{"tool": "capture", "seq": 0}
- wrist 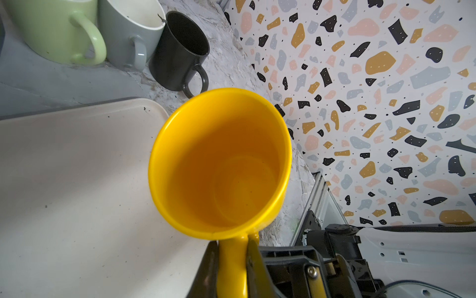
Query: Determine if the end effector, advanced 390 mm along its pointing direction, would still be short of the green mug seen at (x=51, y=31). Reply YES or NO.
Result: NO.
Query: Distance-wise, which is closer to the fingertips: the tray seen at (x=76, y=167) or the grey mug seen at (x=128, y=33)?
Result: The tray.
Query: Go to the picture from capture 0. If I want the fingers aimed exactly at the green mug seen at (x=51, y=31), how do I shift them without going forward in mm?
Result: Left 204 mm; up 122 mm.
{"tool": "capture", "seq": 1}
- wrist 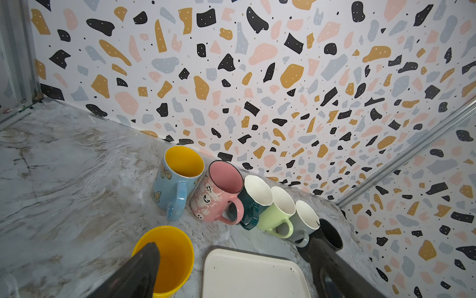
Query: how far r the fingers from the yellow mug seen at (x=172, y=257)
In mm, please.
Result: 233 mm.
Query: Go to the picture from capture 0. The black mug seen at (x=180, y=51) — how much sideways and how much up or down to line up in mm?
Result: Left 86 mm; up 109 mm.
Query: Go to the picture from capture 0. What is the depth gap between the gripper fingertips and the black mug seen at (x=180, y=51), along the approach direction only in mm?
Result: 255 mm.
